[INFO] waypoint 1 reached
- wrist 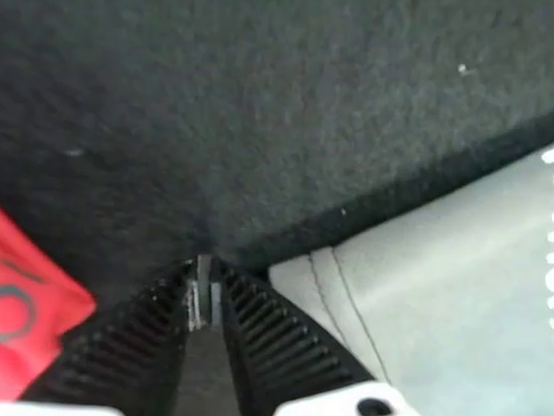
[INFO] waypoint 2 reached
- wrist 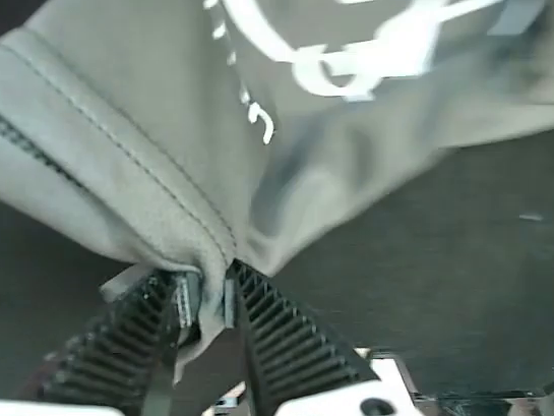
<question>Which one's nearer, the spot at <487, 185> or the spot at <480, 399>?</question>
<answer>the spot at <487, 185></answer>
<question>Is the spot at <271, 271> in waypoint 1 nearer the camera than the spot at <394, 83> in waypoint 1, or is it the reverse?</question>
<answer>the spot at <394, 83> in waypoint 1</answer>
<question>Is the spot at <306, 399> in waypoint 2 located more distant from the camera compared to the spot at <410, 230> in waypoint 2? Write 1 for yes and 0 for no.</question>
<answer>0</answer>
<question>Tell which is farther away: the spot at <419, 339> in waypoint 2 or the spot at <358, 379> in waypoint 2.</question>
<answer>the spot at <419, 339> in waypoint 2</answer>
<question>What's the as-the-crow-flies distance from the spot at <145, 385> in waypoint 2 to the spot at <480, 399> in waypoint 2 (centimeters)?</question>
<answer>approx. 25.2 cm</answer>
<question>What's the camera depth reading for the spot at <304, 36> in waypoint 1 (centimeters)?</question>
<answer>approx. 10.0 cm</answer>
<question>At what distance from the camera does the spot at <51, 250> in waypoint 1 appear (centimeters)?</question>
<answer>approx. 12.1 cm</answer>
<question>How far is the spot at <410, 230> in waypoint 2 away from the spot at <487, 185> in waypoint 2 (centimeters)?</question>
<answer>approx. 3.9 cm</answer>
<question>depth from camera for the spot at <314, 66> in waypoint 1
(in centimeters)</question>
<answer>approx. 10.4 cm</answer>
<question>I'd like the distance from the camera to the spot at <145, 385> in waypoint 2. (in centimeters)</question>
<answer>approx. 10.2 cm</answer>
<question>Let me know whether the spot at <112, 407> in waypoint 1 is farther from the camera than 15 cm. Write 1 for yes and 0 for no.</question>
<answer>0</answer>
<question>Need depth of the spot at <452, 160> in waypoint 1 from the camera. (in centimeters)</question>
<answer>approx. 11.8 cm</answer>
